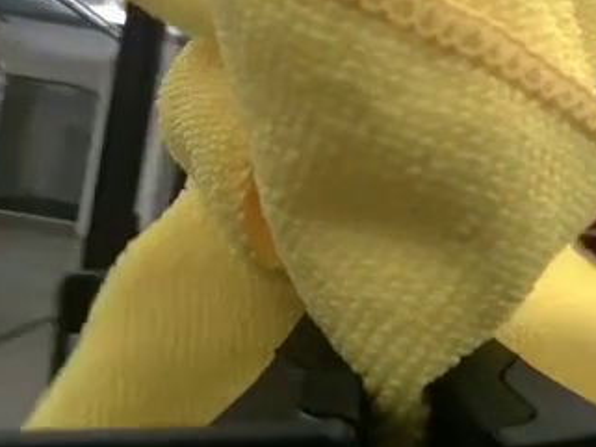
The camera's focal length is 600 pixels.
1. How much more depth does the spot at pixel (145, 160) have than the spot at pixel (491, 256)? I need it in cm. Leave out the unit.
48
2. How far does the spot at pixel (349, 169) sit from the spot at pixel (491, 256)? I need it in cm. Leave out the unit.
2
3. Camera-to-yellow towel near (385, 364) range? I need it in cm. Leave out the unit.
8
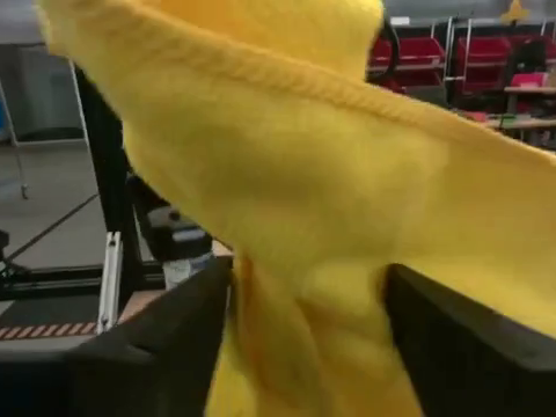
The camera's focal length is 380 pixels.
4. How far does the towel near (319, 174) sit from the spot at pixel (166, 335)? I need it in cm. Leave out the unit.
5
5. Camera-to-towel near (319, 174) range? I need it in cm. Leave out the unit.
9
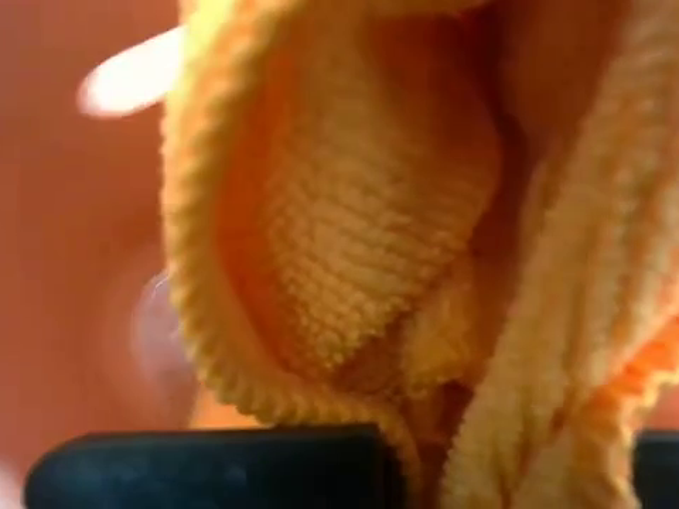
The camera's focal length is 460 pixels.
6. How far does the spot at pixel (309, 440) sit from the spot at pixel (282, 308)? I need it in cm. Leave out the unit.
4
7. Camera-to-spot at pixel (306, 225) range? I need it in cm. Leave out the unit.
8
